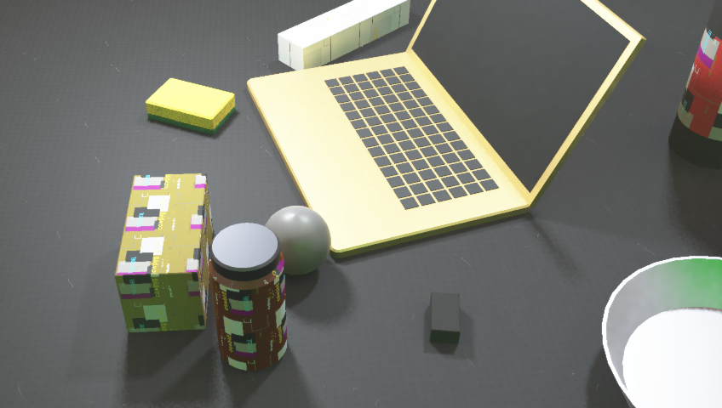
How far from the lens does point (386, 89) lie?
1.035 m

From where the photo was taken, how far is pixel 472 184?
897 millimetres

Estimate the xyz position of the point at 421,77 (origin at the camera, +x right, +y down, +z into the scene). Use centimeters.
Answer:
(7.7, -16.3, 106.0)

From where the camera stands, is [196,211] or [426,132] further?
[426,132]

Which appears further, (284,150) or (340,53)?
(340,53)

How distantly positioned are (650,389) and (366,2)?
0.670m

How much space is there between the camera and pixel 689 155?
3.138 feet

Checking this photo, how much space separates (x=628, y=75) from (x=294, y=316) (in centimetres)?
60.8

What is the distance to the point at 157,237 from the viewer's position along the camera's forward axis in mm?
730

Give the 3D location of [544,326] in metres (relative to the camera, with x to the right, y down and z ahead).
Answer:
(0.170, 0.114, 0.763)

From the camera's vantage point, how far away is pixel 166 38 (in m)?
1.139

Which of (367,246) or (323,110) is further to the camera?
(323,110)

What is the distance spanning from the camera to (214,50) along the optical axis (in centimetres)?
111.9

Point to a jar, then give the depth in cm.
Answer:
[249, 296], 64.7 cm

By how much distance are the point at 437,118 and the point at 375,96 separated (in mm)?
86

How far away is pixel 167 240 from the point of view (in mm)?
728

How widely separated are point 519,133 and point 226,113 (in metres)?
0.348

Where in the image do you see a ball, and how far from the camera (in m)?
(300, 238), 0.759 m

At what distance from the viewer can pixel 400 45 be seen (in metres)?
1.144
